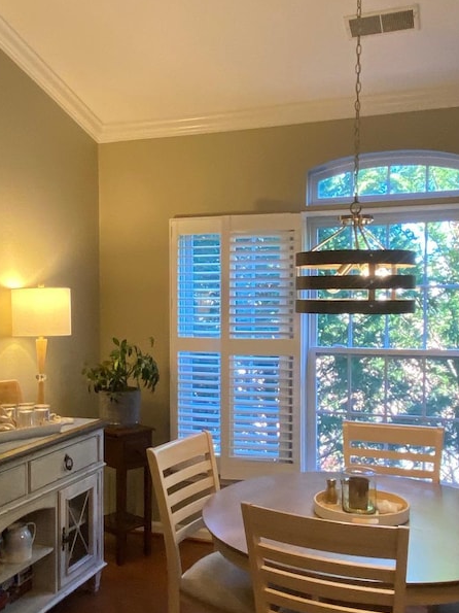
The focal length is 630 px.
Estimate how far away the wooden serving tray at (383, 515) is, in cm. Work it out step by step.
Opposite edges: (312, 502), (409, 509)
Actual span: about 34.3 cm
Span in pixels = sqrt((409 - 312)^2 + (509 - 502)^2) = 97 px
Distance from the camera = focal length * actual span / span in pixels = 630 * 34.3 / 97 = 222.8 cm
